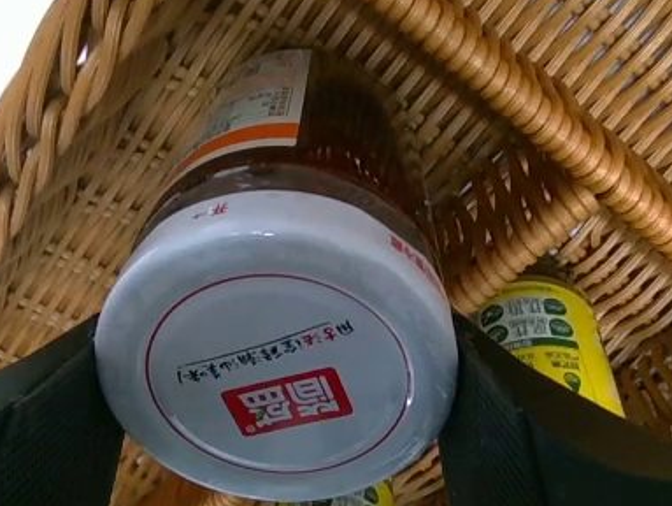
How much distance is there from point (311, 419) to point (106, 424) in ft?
0.12

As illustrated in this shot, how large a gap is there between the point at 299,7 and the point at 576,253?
0.11 meters

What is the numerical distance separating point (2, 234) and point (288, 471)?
0.288 feet

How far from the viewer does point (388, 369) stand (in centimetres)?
11.3

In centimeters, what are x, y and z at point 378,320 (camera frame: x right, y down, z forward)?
(0.7, 1.1, 10.8)

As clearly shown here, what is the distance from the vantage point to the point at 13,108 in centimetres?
13.8

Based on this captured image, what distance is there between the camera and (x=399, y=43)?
0.593 ft

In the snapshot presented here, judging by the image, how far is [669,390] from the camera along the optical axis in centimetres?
20.6

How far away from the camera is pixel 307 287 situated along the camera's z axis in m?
0.10

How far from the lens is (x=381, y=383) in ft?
0.38

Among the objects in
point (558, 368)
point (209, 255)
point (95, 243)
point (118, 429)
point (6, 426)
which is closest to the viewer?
point (6, 426)

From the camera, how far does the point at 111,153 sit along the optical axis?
7.83 inches

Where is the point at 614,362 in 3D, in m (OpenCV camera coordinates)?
(0.091, 0.036, 0.229)

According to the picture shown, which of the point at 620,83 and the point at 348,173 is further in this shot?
the point at 620,83

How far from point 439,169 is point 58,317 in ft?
0.46

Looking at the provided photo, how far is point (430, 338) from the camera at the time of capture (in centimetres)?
11.1

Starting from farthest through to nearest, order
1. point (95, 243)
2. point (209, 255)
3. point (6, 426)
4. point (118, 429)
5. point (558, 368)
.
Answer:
point (95, 243) → point (558, 368) → point (118, 429) → point (209, 255) → point (6, 426)

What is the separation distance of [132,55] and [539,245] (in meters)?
0.09

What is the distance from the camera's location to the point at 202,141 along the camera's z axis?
13.8 cm

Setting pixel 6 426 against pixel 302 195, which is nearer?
pixel 6 426

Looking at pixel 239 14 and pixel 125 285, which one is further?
pixel 239 14

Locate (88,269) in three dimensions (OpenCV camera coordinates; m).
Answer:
(-0.082, 0.005, 0.225)

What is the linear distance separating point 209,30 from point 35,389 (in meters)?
0.12
